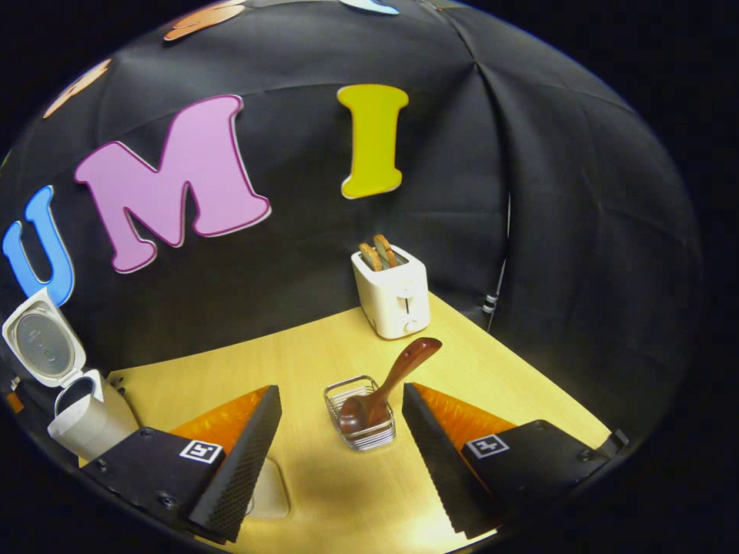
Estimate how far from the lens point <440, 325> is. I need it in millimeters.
Roughly 540 millimeters from the viewpoint.
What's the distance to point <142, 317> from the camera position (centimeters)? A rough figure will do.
It's 39 centimeters away.
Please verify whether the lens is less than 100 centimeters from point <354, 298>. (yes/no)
yes
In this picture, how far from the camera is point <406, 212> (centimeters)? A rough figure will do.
Roughly 60 centimeters from the viewpoint.
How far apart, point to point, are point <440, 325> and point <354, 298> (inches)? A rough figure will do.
10 inches or so.
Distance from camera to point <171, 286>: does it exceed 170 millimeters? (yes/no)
yes
